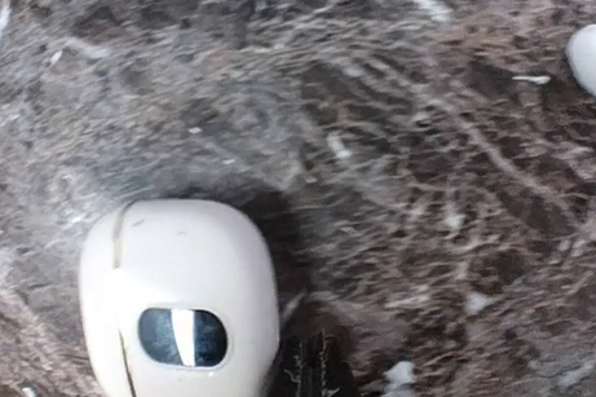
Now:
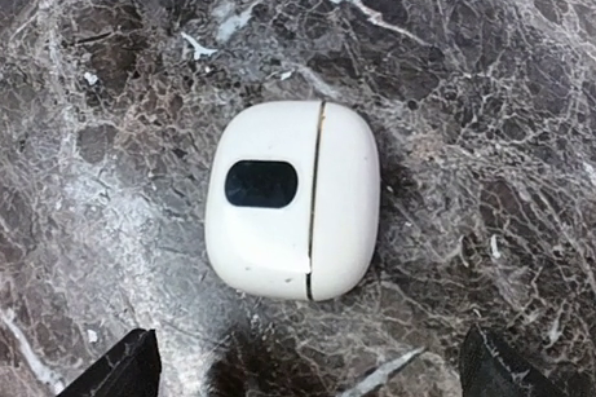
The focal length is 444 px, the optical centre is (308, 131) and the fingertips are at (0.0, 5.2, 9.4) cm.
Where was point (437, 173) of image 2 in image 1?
[239, 90]
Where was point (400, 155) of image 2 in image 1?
[191, 88]
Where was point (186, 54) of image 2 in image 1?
out of view
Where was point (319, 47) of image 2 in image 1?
[77, 8]
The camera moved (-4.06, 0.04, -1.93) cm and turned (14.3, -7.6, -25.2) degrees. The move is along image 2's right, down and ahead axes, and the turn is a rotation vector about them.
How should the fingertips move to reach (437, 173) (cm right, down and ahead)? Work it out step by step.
Same point in image 1: (239, 90)
Lens distortion: small
Without the rotation = (239, 90) rotated by (-14.3, 7.6, 25.2) degrees = (297, 185)
Disparity in x = 297 - 437 = -140 px
Pixels from centre = 297 - 308 = -11 px
Depth = (focal length * move right - pixels from centre * move ahead) / disparity = (444 * (-4.06) - (-11) * (-1.93)) / (-140) = (-1802.64 - 21.23) / (-140) = -1823.87 / (-140) = 13.0 cm
Right of the camera = (x - centre x) * depth / focal length = (437 - 308) * 13.0 / 444 = 3.8 cm
Down from the camera = (y - centre y) * depth / focal length = (173 - 131) * 13.0 / 444 = 1.2 cm
Offset = (right, down, depth) - fingertips = (3.8, 1.2, 13.0) - (0.0, 5.2, 9.4) = (3.8, -4.0, 3.6) cm
Would closing now pinch that exact spot? no
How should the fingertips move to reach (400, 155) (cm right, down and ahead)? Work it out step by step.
Same point in image 1: (191, 88)
Lens distortion: small
Without the rotation = (191, 88) rotated by (-14.3, 7.6, 25.2) degrees = (256, 164)
Disparity in x = 256 - 400 = -144 px
Pixels from centre = 256 - 308 = -52 px
Depth = (focal length * move right - pixels from centre * move ahead) / disparity = (444 * (-4.06) - (-52) * (-1.93)) / (-144) = (-1802.64 - 100.36) / (-144) = -1903 / (-144) = 13.2 cm
Right of the camera = (x - centre x) * depth / focal length = (400 - 308) * 13.2 / 444 = 2.7 cm
Down from the camera = (y - centre y) * depth / focal length = (155 - 131) * 13.2 / 444 = 0.7 cm
Offset = (right, down, depth) - fingertips = (2.7, 0.7, 13.2) - (0.0, 5.2, 9.4) = (2.7, -4.5, 3.8) cm
Would closing now pinch that exact spot? no
